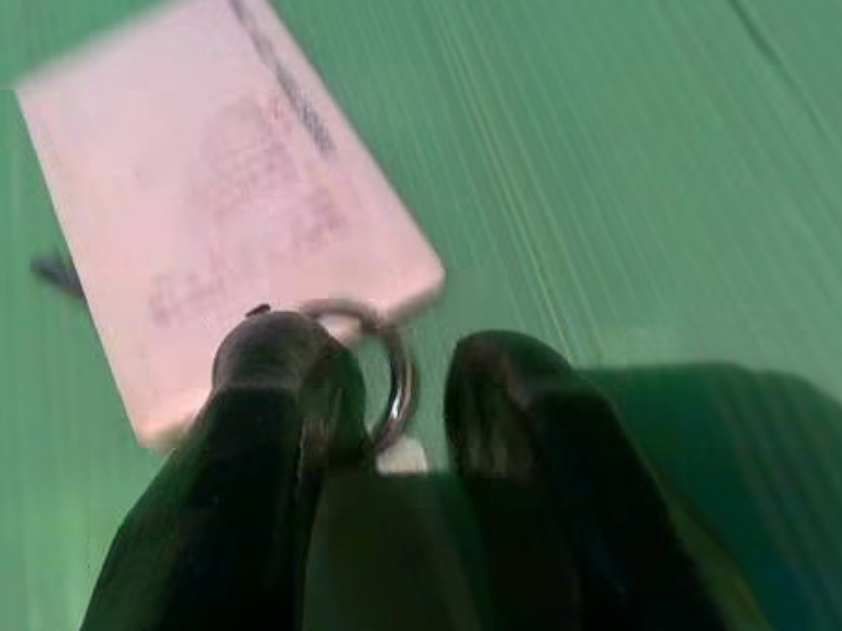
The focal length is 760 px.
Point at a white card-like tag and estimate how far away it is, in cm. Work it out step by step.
Pixel: (219, 191)
Edges: (77, 266), (348, 123)
Apparent size = sqrt((348 - 77)^2 + (266 - 123)^2) = 306 px
Physical size: about 5.2 cm
Depth = focal length * physical size / apparent size = 760 * 5.2 / 306 = 12.9 cm
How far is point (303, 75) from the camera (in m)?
0.131
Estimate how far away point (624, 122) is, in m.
0.127
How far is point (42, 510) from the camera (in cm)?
12.8
